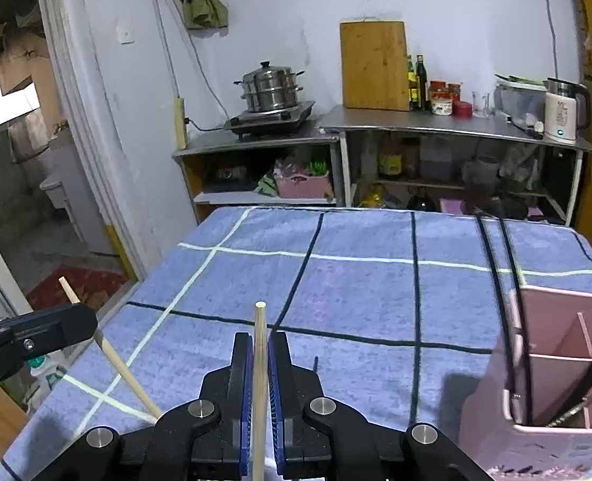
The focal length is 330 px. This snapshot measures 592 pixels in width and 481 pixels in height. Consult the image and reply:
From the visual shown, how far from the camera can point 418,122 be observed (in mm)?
1150

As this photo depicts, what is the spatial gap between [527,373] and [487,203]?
1285 millimetres

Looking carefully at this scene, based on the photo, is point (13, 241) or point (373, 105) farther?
point (13, 241)

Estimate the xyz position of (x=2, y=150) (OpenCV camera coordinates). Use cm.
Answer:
(-297.0, -102.4, 226.7)

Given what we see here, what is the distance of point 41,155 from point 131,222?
2.15 m

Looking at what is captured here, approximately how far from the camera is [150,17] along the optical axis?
109.1 centimetres

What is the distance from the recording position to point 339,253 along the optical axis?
19.28 inches

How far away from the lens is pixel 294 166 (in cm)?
132.6

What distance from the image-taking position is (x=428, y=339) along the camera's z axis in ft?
1.07

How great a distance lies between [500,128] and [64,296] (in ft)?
7.84

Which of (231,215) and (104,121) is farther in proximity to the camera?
(104,121)

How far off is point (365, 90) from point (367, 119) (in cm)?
29.1

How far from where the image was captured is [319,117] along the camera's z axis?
1.42 metres

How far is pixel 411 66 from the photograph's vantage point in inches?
50.93

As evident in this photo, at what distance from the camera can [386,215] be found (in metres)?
0.56

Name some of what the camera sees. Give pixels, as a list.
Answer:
- pink holder (533,447)

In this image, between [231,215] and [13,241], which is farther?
[13,241]

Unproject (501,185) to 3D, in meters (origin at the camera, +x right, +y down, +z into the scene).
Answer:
(0.958, -0.264, 1.290)
